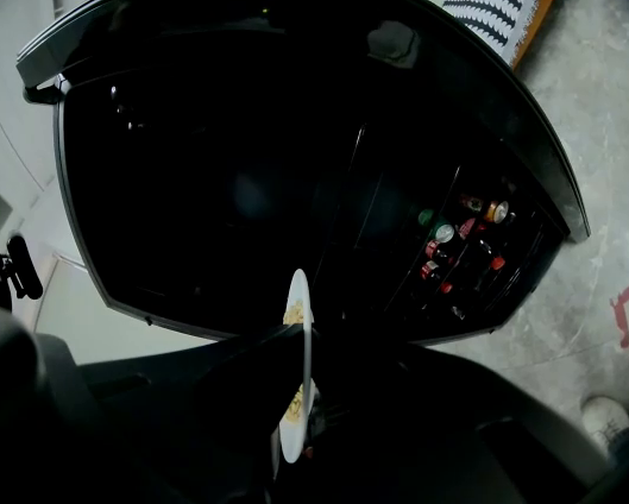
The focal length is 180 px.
For the surface at (x=451, y=231) and the surface at (x=400, y=200), which is farther from the camera?
(A) the surface at (x=451, y=231) (B) the surface at (x=400, y=200)
(B) the surface at (x=400, y=200)
Tell me the distance from the viewpoint to the surface at (x=383, y=210).
(A) 47.6 cm (B) 11.6 cm (C) 23.5 cm
(A) 47.6 cm
How distant is the surface at (x=451, y=231) from the surface at (x=362, y=208)?
(A) 38.6 cm (B) 23.8 cm (C) 9.1 cm (D) 14.7 cm
(B) 23.8 cm
what depth is the surface at (x=464, y=260) at
(A) 56.3 cm (B) 39.1 cm
(B) 39.1 cm
